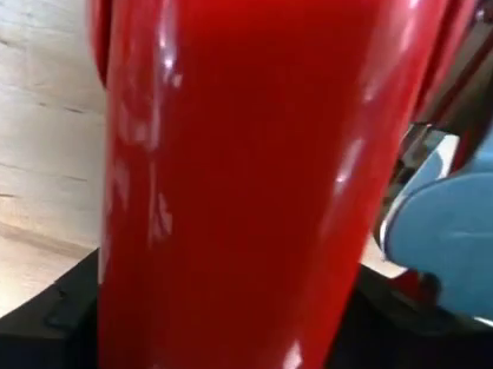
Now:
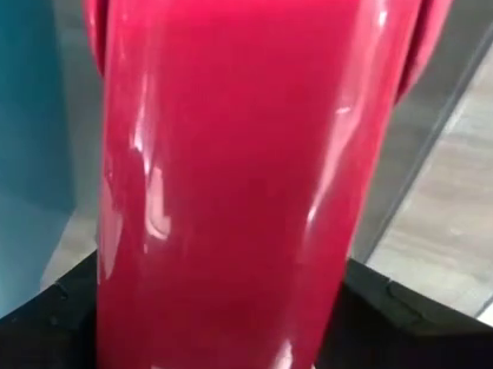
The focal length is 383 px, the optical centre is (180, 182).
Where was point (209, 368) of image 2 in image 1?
moved
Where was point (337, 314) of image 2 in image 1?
on the gripper
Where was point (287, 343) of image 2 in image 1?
moved
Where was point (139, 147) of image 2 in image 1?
moved
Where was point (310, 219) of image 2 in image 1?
moved
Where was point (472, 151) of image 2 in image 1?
out of view
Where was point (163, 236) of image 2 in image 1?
moved
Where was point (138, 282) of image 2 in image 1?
moved
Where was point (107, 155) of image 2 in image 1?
moved
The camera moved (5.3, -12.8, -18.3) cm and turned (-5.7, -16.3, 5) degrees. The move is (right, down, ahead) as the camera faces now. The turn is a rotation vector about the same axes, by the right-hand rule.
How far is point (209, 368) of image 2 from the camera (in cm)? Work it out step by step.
In image 1: it moved, so can't triangulate
Depth by eye ≈ 6.6 cm
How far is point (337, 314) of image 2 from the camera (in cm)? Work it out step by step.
In image 1: it moves with the camera, so can't triangulate
Depth by eye ≈ 7.5 cm
